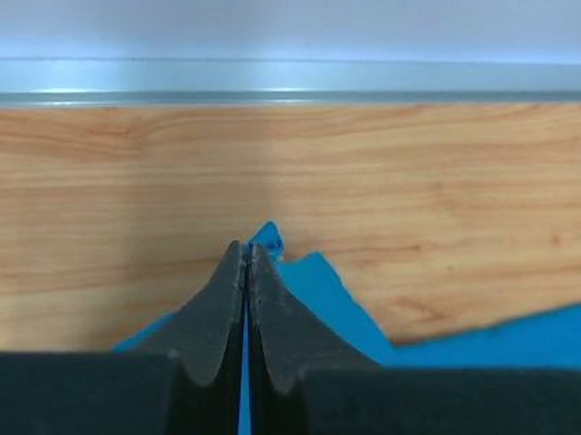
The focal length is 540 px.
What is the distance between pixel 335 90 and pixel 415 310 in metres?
0.15

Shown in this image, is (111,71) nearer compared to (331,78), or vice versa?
(111,71)

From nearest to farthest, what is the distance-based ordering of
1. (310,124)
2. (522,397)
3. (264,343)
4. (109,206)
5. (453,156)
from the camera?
(522,397), (264,343), (109,206), (310,124), (453,156)

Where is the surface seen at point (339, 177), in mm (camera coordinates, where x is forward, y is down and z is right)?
(338, -25, 30)

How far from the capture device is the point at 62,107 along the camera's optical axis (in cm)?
29.7

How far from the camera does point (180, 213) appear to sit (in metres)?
0.31

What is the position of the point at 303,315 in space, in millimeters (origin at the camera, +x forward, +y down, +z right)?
(99, 18, 2)

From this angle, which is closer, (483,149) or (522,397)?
(522,397)

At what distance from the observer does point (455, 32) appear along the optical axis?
0.37m

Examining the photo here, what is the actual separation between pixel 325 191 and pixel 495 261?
0.12 m

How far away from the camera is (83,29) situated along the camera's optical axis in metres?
0.31

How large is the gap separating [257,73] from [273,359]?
11.84 inches

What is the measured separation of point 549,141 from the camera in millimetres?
389

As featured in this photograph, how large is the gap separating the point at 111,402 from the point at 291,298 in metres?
0.08

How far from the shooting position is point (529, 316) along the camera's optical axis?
0.36m

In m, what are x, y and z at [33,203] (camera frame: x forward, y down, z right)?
(0.284, -0.007, -0.140)

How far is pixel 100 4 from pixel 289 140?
13.5 centimetres

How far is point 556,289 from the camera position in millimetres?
368

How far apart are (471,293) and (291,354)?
29.3 cm

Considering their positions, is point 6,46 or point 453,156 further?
point 453,156

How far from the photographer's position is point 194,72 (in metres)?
0.34

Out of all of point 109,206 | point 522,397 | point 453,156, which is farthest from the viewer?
point 453,156

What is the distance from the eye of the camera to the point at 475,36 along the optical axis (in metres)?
0.38
